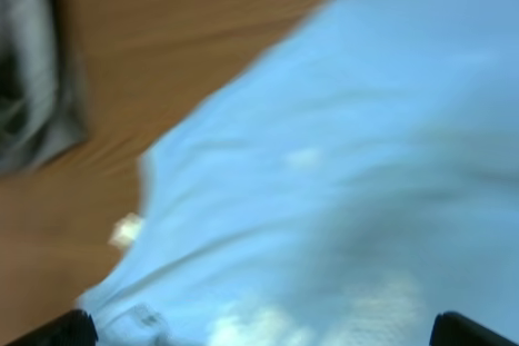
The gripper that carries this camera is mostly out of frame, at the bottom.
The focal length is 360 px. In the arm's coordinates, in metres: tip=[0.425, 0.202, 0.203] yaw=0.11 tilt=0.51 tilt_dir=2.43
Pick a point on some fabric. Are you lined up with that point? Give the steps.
Fabric: pixel (358, 208)
Going straight down, the gripper lands at: (356, 226)
Gap right in the image ≈ 0.001 m
Gap up in the image ≈ 0.014 m
Image right, in the arm's axes = (cos(yaw), sin(yaw)) = (cos(0.11), sin(0.11)) = (0.994, 0.110)
Image up, in the arm's axes = (-sin(yaw), cos(yaw)) = (-0.110, 0.994)
Move = gap right × image right + gap up × image up = 0.001 × (0.994, 0.110) + 0.014 × (-0.110, 0.994) = (-0.001, 0.014) m
Goal = tip + move = (0.425, 0.202) + (-0.001, 0.014) = (0.424, 0.216) m
Length of the move = √((-0.001)² + 0.014²) = 0.014 m
Lined up (within 0.02 m)? 0.014 < 0.02, so yes
